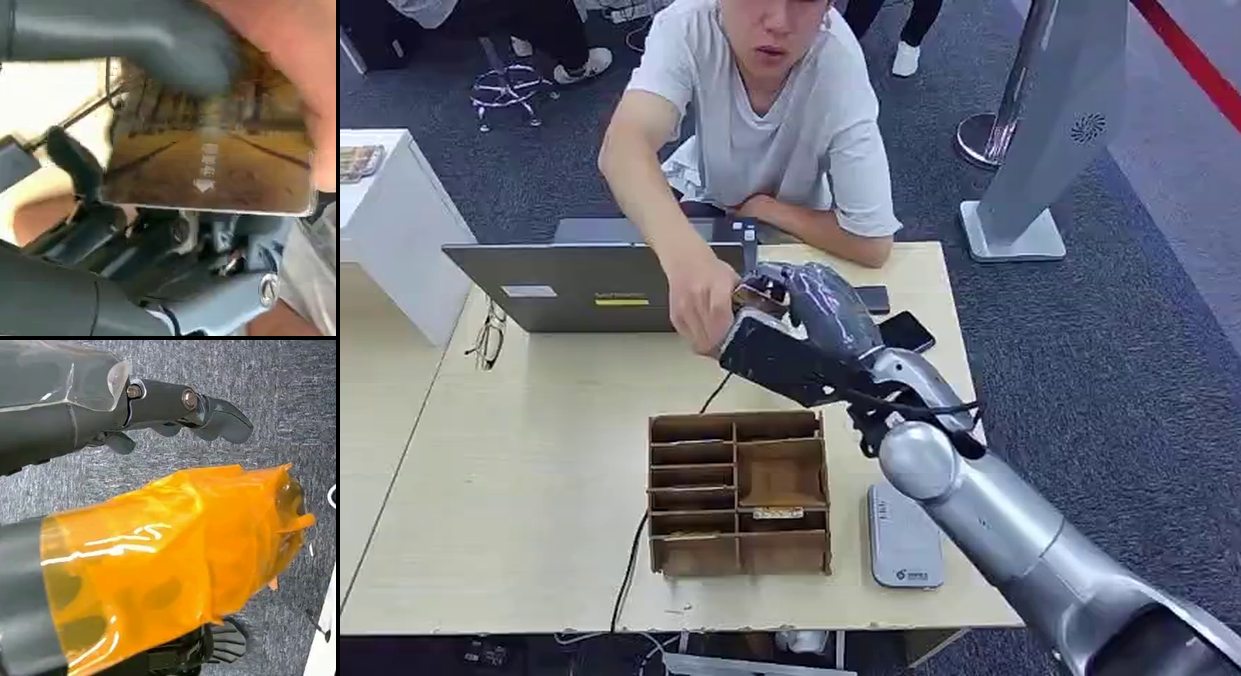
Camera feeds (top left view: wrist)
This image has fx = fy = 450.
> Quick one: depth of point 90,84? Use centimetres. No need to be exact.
49 centimetres
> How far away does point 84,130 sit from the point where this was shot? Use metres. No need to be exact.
0.52 metres
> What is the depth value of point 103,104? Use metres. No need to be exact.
0.51 metres
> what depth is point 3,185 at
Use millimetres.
513 millimetres
